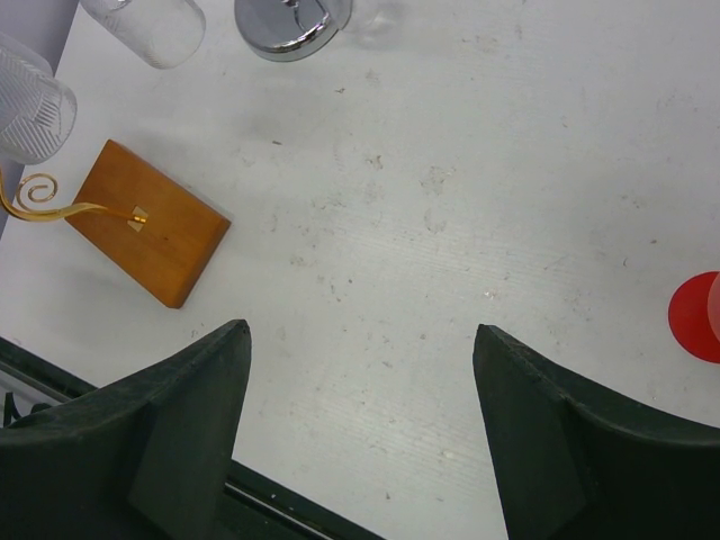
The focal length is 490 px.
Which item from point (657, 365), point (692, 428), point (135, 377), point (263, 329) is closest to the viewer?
point (692, 428)

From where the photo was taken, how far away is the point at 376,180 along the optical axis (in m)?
0.511

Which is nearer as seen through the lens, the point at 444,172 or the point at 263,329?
the point at 444,172

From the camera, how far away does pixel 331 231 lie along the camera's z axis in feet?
1.710

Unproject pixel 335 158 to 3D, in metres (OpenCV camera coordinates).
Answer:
(-0.026, -0.121, 0.530)

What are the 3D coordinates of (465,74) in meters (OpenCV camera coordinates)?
(0.107, -0.198, 0.491)

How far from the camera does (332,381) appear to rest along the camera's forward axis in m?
0.500

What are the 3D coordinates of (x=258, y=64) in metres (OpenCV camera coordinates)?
(-0.121, -0.244, 0.580)

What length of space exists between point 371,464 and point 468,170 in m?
0.302

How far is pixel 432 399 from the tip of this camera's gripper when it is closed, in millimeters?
337

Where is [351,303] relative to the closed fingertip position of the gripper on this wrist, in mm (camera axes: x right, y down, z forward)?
(-8, 16, 354)

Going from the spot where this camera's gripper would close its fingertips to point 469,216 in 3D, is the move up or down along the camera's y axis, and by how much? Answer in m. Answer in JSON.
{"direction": "up", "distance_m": 0.070}

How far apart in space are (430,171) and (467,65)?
0.376ft

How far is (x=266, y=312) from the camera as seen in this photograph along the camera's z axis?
536mm

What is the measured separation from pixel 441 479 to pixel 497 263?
20.8cm

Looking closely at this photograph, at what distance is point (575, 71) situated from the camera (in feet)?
1.490

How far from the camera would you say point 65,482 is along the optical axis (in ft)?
0.193

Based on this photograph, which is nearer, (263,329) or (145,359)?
(263,329)

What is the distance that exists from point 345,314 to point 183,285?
0.640ft

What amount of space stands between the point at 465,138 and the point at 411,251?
0.124 meters

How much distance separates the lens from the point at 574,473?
77mm

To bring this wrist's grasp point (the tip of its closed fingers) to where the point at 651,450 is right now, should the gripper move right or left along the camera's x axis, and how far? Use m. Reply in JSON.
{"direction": "right", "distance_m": 0.034}

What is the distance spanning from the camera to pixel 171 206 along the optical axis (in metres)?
0.575

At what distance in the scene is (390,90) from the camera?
517 mm

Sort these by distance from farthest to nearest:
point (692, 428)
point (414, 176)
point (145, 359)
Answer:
point (145, 359)
point (414, 176)
point (692, 428)

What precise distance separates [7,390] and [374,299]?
0.523 metres
